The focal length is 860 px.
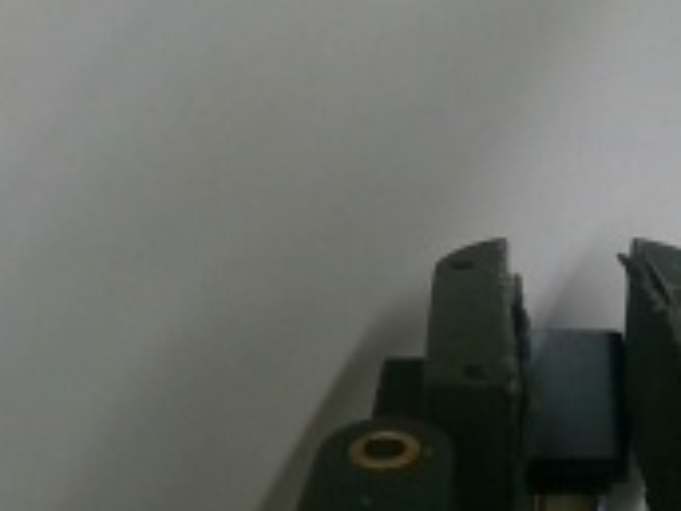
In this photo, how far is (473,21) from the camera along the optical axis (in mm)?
135

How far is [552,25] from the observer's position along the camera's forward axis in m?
0.133

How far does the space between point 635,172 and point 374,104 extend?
0.041 metres

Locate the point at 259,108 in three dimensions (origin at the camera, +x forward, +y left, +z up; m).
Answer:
(0.134, 0.012, 0.022)

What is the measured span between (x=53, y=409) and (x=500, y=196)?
66 mm

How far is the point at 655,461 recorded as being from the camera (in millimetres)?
79

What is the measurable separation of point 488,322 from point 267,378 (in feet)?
0.138

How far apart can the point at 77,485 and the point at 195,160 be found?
0.156 ft

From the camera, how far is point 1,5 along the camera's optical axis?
5.83 inches

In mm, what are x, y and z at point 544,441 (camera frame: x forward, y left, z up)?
(84, -21, -19)

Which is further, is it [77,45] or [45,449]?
[77,45]

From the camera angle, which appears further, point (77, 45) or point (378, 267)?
point (77, 45)

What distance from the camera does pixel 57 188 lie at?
0.437 ft

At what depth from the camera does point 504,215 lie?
122 mm

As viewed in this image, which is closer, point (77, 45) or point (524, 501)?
point (524, 501)

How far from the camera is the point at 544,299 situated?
112mm

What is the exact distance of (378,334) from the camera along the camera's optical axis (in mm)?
117

